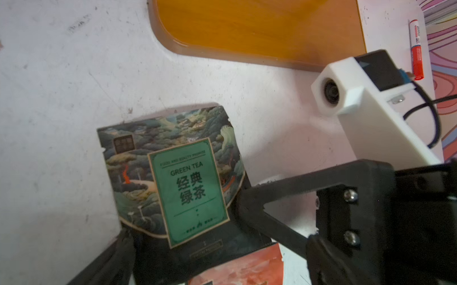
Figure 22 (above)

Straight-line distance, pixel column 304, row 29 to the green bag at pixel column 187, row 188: 18.2 cm.
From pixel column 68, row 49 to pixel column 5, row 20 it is 2.3 cm.
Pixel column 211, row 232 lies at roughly 11.6 cm from the camera.
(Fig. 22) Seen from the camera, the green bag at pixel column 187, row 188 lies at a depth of 11.0 cm.
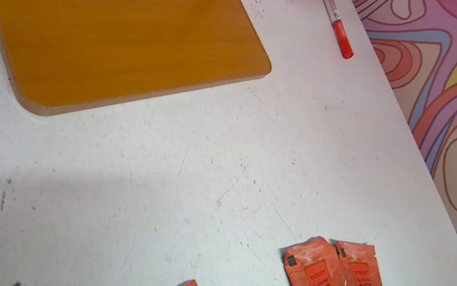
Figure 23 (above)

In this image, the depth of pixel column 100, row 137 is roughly 19.6 cm.
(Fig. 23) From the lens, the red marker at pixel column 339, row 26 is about 60.5 cm away.
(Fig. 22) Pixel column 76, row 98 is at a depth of 8.8 cm.
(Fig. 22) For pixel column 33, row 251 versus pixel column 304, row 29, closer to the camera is pixel column 33, row 251.
